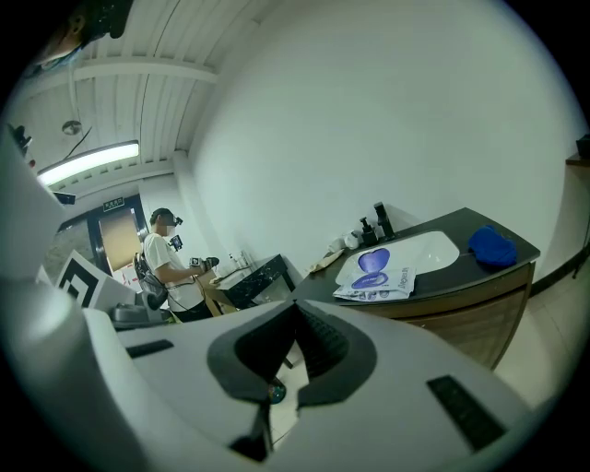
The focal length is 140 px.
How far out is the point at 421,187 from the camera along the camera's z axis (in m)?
0.481

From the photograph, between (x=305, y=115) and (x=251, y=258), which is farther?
(x=251, y=258)

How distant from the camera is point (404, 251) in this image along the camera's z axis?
51.7 cm

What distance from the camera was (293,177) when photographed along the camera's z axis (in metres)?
0.842

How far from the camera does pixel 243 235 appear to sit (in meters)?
1.387

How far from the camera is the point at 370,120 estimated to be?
49.7cm

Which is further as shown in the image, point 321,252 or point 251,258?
point 251,258

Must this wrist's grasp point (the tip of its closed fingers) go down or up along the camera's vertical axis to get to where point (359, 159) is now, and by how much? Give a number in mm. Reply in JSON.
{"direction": "up", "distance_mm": 419}

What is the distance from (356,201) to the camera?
681mm

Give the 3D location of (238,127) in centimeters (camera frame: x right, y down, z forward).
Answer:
(-47.5, -89.1, 95.3)

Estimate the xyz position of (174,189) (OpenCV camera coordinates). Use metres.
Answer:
(-1.934, -0.715, 1.771)

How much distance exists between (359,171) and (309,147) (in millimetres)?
311

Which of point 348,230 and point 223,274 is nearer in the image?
point 348,230

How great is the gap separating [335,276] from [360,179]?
483 mm

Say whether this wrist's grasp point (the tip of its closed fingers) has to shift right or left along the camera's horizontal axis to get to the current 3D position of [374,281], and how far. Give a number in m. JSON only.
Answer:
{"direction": "right", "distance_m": 0.218}

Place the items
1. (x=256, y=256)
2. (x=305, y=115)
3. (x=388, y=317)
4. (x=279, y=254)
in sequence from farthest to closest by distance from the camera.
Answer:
(x=256, y=256) > (x=279, y=254) > (x=305, y=115) > (x=388, y=317)

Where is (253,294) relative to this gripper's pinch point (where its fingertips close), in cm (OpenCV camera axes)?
(-26.4, 34.9, 75.2)

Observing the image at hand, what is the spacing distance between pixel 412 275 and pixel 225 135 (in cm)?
160.5

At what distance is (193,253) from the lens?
174.7 centimetres

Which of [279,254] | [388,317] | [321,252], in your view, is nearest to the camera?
[388,317]

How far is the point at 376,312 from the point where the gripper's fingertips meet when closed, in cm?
33.3

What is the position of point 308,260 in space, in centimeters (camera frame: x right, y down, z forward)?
(9.9, 19.6, 100.7)

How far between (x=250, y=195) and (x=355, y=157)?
2.811ft

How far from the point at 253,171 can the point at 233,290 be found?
0.880m

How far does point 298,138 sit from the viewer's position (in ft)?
2.392

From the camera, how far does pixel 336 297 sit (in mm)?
407

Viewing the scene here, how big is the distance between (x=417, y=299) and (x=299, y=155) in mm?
852
